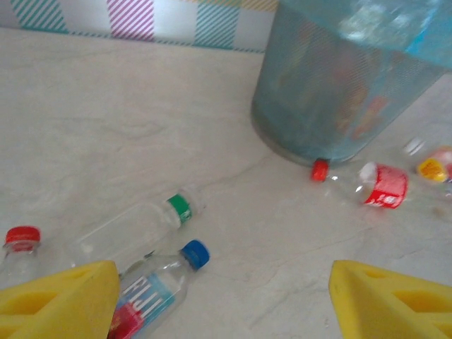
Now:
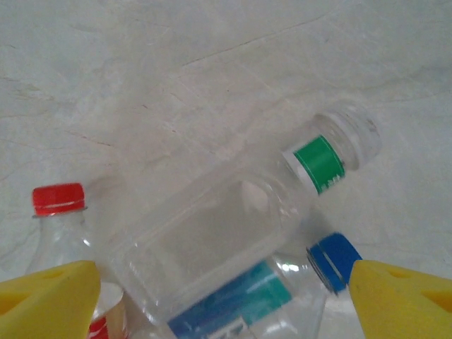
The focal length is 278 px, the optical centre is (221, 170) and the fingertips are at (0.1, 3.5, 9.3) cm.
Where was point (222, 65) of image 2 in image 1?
[131, 178]
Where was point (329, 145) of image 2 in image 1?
[182, 197]
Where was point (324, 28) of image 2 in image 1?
[179, 164]
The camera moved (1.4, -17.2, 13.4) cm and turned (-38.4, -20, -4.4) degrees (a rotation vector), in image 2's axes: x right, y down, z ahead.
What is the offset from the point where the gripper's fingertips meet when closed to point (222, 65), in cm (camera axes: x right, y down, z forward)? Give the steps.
Same point in image 1: (131, 178)
Lens distortion: small
With the camera's turn undone = (131, 178) rotated by (38.4, 20, 4.4) degrees = (234, -39)
Parallax in y = -39 − 65 = -104 px
Pixels from centre = -39 − 170 = -209 px
Depth = (focal length × move down − pixels from centre × move ahead) / parallax = (278 × (-17.2) − (-209) × 13.4) / (-104) = (-4781.6 − (-2800.6)) / (-104) = -1981 / (-104) = 19.0 cm
Right of the camera = (x − centre x) × depth / focal length = (222 − 221) × 19.0 / 278 = 0.1 cm
Down from the camera = (y − centre y) × depth / focal length = (65 − 170) × 19.0 / 278 = -7.2 cm
From the fingertips = (right, down, depth) − fingertips = (0.1, -7.2, 19.0) − (0.1, 3.5, 9.3) = (0.0, -10.7, 9.7) cm
Would closing now pinch that exact spot? no
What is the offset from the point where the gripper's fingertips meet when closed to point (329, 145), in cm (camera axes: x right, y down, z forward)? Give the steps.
Same point in image 1: (182, 197)
Lens distortion: small
With the camera's turn undone = (182, 197) rotated by (38.4, 20, 4.4) degrees = (293, -12)
Parallax in y = -12 − 145 = -157 px
Pixels from centre = -12 − 170 = -182 px
Depth = (focal length × move down − pixels from centre × move ahead) / parallax = (278 × (-17.2) − (-182) × 13.4) / (-157) = (-4781.6 − (-2438.8)) / (-157) = -2342.8 / (-157) = 14.9 cm
Right of the camera = (x − centre x) × depth / focal length = (329 − 221) × 14.9 / 278 = 5.8 cm
Down from the camera = (y − centre y) × depth / focal length = (145 − 170) × 14.9 / 278 = -1.3 cm
From the fingertips = (right, down, depth) − fingertips = (5.8, -1.3, 14.9) − (0.1, 3.5, 9.3) = (5.7, -4.8, 5.6) cm
Would closing now pinch that exact spot? no
